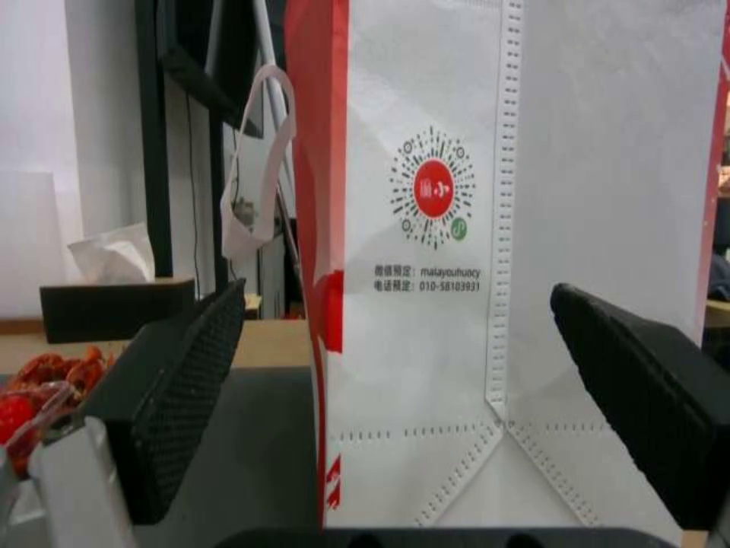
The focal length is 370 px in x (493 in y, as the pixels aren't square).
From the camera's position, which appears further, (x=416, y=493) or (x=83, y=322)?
(x=83, y=322)

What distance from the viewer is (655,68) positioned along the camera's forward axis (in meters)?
0.161

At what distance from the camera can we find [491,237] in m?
0.176

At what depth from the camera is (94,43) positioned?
0.759 m

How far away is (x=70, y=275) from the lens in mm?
720

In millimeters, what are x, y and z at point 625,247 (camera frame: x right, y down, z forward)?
(116, -9, 170)

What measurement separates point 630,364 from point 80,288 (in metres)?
0.805

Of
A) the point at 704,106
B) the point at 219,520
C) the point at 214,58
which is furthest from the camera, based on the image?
the point at 214,58

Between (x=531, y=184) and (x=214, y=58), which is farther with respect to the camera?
(x=214, y=58)

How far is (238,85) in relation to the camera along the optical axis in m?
1.103

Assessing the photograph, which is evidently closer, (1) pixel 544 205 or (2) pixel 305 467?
(1) pixel 544 205

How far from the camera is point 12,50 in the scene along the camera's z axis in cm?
69.1

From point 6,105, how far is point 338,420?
90.6cm

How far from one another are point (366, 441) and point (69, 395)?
393 millimetres

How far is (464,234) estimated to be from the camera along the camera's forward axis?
0.175 m

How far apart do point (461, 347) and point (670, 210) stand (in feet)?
0.335

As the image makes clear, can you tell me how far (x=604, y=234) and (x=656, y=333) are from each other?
0.311ft

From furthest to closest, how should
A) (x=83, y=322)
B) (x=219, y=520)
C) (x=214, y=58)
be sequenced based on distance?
(x=214, y=58)
(x=83, y=322)
(x=219, y=520)

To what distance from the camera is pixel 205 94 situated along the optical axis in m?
0.988

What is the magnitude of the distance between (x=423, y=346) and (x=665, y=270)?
0.112 m

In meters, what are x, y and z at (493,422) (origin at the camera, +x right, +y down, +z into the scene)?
(0.061, 0.054, 0.184)

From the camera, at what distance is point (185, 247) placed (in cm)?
104.7

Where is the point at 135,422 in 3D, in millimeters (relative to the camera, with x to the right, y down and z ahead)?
(-45, 21, 70)
